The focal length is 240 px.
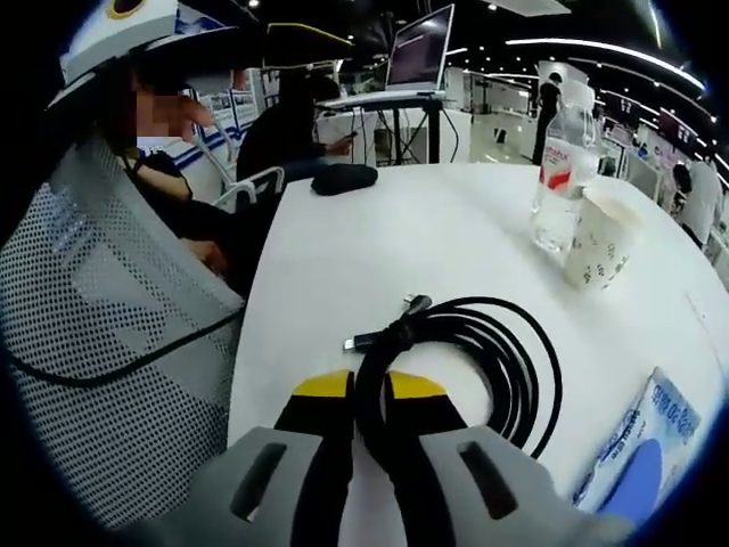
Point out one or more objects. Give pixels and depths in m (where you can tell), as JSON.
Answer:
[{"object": "white desk", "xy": [376, 239], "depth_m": 0.235}, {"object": "blue packet", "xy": [640, 457]}, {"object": "paper cup", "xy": [597, 241]}, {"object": "water bottle", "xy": [562, 166]}, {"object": "coiled black cable", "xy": [478, 353]}, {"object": "mesh chair", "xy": [109, 353]}]

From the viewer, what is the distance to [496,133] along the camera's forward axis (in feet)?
12.22

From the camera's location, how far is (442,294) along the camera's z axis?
174 mm

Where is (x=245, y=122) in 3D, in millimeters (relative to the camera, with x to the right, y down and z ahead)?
(-1728, -2053, 2577)

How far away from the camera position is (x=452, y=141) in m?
1.63

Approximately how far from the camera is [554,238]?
19.5 centimetres

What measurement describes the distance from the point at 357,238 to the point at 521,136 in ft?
14.85

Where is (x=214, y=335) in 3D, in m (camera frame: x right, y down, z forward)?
(-0.114, 0.049, 0.146)

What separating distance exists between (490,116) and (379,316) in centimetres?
555.4

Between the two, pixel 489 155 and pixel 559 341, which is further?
pixel 489 155

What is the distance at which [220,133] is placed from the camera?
1.80m

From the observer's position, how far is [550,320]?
0.14 metres

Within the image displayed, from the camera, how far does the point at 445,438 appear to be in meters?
0.06

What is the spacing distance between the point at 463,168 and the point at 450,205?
0.575 feet

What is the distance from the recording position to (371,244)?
229mm

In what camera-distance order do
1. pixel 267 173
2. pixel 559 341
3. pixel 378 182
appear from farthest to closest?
pixel 267 173
pixel 378 182
pixel 559 341

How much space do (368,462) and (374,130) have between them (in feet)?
5.59

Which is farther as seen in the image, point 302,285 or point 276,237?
point 276,237
